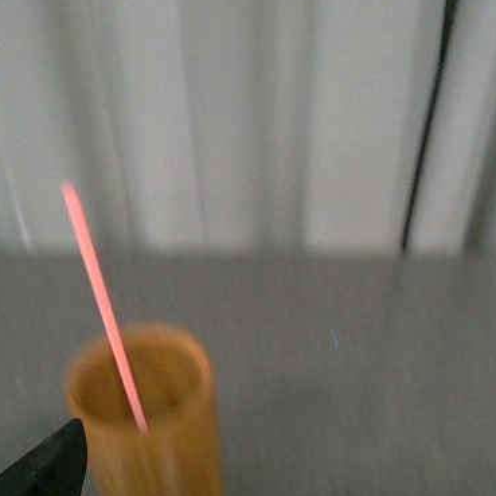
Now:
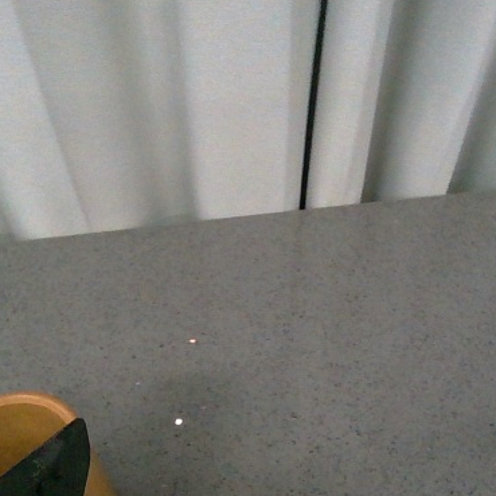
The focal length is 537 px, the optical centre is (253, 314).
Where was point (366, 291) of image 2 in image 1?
[458, 325]
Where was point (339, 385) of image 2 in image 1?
[422, 402]
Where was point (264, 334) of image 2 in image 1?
[353, 348]
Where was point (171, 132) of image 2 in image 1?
[290, 162]
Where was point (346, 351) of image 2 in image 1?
[432, 374]
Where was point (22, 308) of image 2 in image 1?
[136, 297]
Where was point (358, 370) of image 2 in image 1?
[443, 392]
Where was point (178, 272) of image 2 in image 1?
[278, 286]
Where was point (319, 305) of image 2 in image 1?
[410, 331]
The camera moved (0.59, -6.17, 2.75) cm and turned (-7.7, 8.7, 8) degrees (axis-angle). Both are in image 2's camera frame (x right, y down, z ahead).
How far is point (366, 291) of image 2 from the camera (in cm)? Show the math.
Match in image 1: (458, 325)
Lens distortion: small
Without the rotation = (458, 325) rotated by (7.7, -8.7, -8) degrees = (365, 232)
Parallax in y = 232 − 291 = -59 px
Pixels from centre = 232 − 314 = -82 px
Depth = (focal length × move down − pixels from centre × move ahead) / parallax = (537 × (-6.17) − (-82) × 2.75) / (-59) = (-3313.29 − (-225.5)) / (-59) = -3087.79 / (-59) = 52.3 cm
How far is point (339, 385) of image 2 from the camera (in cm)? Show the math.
Match in image 1: (422, 402)
Lens distortion: small
Without the rotation = (422, 402) rotated by (7.7, -8.7, -8) degrees = (340, 310)
Parallax in y = 310 − 385 = -75 px
Pixels from centre = 310 − 314 = -4 px
Depth = (focal length × move down − pixels from centre × move ahead) / parallax = (537 × (-6.17) − (-4) × 2.75) / (-75) = (-3313.29 − (-11)) / (-75) = -3302.29 / (-75) = 44.0 cm
